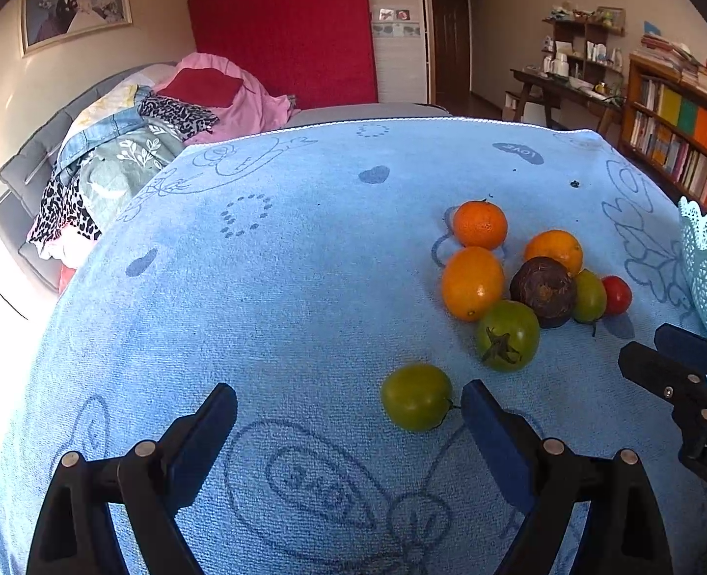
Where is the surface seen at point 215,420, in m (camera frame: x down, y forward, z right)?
(0.045, 0.088, -0.047)

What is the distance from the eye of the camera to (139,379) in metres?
0.14

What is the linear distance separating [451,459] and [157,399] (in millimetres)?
155

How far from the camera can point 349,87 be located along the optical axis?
2.43 meters

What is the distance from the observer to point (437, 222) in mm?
226

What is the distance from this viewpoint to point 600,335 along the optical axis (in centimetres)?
14.2

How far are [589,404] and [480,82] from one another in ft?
16.96

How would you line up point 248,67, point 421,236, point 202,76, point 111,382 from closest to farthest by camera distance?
point 111,382
point 421,236
point 202,76
point 248,67

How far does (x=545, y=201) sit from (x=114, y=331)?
385mm

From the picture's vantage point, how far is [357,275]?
190 millimetres

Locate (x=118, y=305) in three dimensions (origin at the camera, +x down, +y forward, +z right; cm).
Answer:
(1.2, 18.6, -18.6)

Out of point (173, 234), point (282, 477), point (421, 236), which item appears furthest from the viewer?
point (173, 234)

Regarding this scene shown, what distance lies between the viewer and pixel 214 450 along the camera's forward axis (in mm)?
83

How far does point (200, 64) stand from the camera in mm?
1362

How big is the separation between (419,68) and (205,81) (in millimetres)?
2284

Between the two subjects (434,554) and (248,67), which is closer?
(434,554)

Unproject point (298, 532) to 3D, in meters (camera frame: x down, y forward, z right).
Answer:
(0.100, 0.092, -0.022)

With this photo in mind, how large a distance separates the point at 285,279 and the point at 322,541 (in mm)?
151

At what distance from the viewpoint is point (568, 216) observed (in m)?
0.23

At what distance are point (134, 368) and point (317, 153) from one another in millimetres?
293

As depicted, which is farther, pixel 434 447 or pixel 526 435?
pixel 434 447

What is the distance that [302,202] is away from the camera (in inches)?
10.03

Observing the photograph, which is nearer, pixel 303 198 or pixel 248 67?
pixel 303 198
